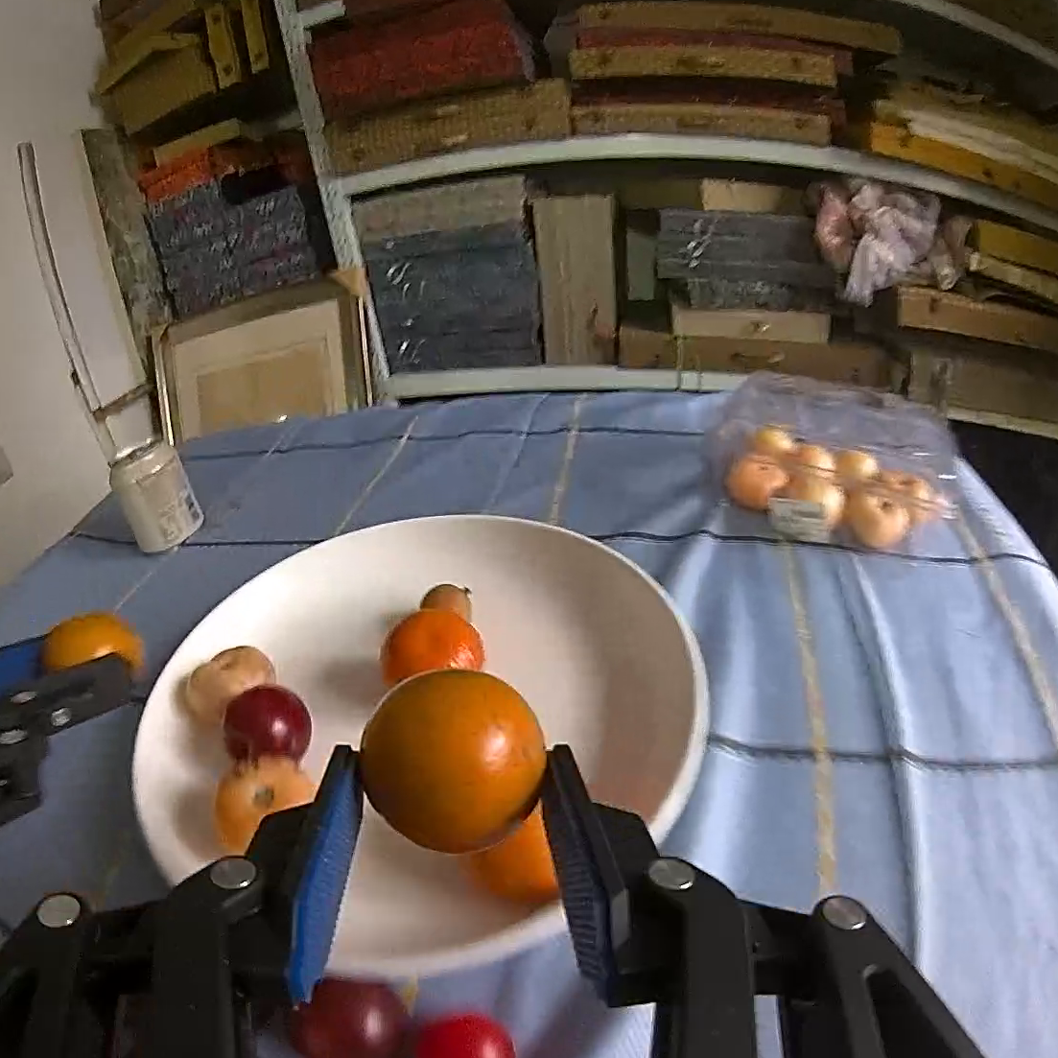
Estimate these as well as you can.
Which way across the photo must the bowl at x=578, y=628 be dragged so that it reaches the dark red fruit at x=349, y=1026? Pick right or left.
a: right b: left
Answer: b
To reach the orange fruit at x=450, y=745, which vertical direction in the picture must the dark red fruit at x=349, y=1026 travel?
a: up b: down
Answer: a
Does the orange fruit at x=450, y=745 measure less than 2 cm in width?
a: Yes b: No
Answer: b
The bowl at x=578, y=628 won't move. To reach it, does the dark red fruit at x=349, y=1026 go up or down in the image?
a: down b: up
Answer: b
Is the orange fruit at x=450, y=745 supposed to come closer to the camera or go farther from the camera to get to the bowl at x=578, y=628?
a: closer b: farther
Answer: b
